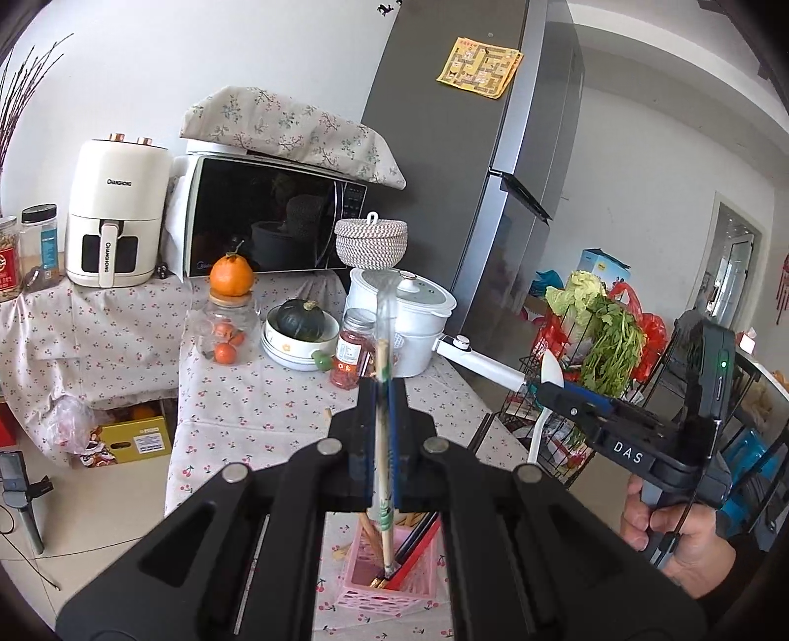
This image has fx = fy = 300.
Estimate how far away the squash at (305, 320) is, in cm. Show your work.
Real span ≈ 9.4 cm
Edges: (276, 316), (324, 323)
Span in the image = sqrt((324 - 276)^2 + (323 - 316)^2) = 49 px
Distance = focal length * real span / span in the image = 300 * 9.4 / 49 = 57.6 cm
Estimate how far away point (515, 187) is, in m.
0.76
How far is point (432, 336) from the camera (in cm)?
60.0
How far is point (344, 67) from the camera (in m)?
0.82
